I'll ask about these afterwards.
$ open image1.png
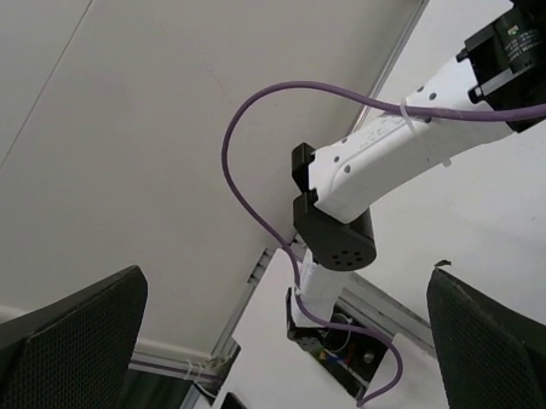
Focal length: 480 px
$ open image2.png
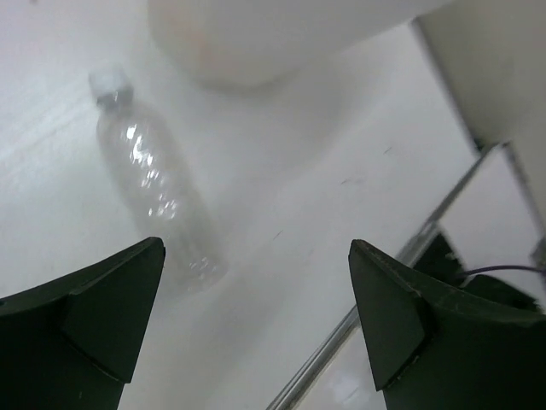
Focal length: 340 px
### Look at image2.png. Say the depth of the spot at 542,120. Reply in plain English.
The estimated depth of the spot at 542,120 from the camera is 50.7 cm.

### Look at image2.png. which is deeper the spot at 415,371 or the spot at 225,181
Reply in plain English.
Of the spot at 415,371 and the spot at 225,181, the more remote from the camera is the spot at 225,181.

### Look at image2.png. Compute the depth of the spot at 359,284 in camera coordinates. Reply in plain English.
The spot at 359,284 lies at roughly 13.4 cm from the camera.

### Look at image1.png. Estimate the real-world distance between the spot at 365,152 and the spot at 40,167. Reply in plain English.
As the crow flies, the spot at 365,152 to the spot at 40,167 is 60.7 cm.

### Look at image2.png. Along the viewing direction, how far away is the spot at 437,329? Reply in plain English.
The spot at 437,329 lies at roughly 7.2 cm from the camera.

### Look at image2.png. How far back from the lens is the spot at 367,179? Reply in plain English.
The photo places the spot at 367,179 at a depth of 45.0 cm.

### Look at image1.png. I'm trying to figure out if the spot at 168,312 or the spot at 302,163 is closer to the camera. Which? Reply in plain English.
Of the spot at 302,163 and the spot at 168,312, the one nearer the lens is the spot at 302,163.

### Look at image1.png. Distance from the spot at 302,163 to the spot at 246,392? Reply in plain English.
The spot at 246,392 and the spot at 302,163 are 64.3 cm apart.

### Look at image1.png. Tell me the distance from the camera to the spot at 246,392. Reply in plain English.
The depth of the spot at 246,392 is 95.8 cm.

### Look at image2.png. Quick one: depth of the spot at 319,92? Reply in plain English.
The distance from the camera to the spot at 319,92 comes out to 41.0 cm.

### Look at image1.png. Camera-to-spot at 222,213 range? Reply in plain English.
The spot at 222,213 has a depth from the camera of 101.5 cm.

